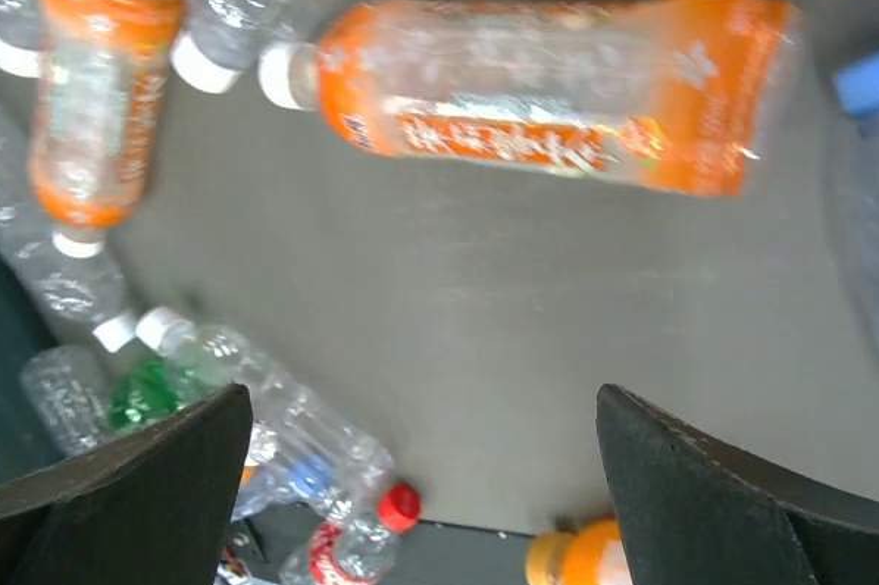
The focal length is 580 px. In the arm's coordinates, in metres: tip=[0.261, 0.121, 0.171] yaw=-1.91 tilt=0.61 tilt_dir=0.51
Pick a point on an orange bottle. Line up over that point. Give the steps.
Orange bottle: pixel (579, 571)
Going straight down, the gripper lands at: (583, 223)
Offset right in the picture ≈ 0.033 m
Offset up in the picture ≈ -0.188 m
Picture right, in the arm's axes = (cos(yaw), sin(yaw)) = (cos(-1.91), sin(-1.91)) = (-0.333, -0.943)
Picture up, in the arm's axes = (-sin(yaw), cos(yaw)) = (0.943, -0.333)
Move = offset right * picture right + offset up * picture up = 0.033 * (-0.333, -0.943) + (-0.188) * (0.943, -0.333) = (-0.188, 0.031) m
New position = tip + move = (0.261, 0.121) + (-0.188, 0.031) = (0.073, 0.152) m
Length of the move = sqrt((-0.188)^2 + 0.031^2) = 0.191 m
Lined up to begin with (within 0.02 m)? 0.191 >= 0.02, so no
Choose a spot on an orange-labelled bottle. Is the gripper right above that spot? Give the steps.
Orange-labelled bottle: pixel (112, 12)
Going straight down, the gripper lands at: (583, 223)
Offset right in the picture ≈ -0.230 m
Offset up in the picture ≈ 0.087 m
Picture right, in the arm's axes = (cos(yaw), sin(yaw)) = (cos(-1.91), sin(-1.91)) = (-0.333, -0.943)
Picture up, in the arm's axes = (-sin(yaw), cos(yaw)) = (0.943, -0.333)
Move = offset right * picture right + offset up * picture up = -0.230 * (-0.333, -0.943) + 0.087 * (0.943, -0.333) = (0.159, 0.188) m
New position = tip + move = (0.261, 0.121) + (0.159, 0.188) = (0.420, 0.309) m
Length of the move = sqrt(0.159^2 + 0.188^2) = 0.246 m
Lined up (within 0.02 m)? 0.246 >= 0.02, so no
